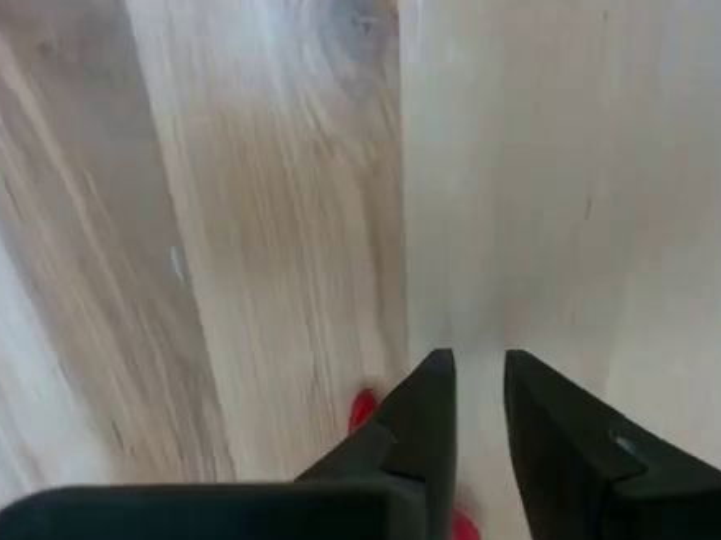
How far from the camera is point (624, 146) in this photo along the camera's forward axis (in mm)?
91

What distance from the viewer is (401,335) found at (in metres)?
0.113

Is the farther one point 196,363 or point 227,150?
point 196,363

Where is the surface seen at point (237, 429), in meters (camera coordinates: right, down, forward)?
(-0.028, 0.038, 0.129)

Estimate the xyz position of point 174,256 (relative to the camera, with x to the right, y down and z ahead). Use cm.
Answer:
(-3.6, -0.3, 11.1)

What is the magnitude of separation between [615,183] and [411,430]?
0.060 m

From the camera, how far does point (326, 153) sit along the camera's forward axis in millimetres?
99

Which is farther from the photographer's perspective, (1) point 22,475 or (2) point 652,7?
(1) point 22,475

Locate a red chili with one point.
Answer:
[365,412]

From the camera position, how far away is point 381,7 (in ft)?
0.287

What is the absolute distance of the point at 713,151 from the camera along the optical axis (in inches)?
3.52

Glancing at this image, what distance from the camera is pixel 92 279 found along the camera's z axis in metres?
0.115

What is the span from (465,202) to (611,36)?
0.122 ft

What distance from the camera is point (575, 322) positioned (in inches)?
4.21

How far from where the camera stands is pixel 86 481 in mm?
141

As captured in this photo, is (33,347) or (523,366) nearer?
(523,366)

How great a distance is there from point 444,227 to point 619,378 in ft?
0.176

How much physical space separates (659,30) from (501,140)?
0.031 meters
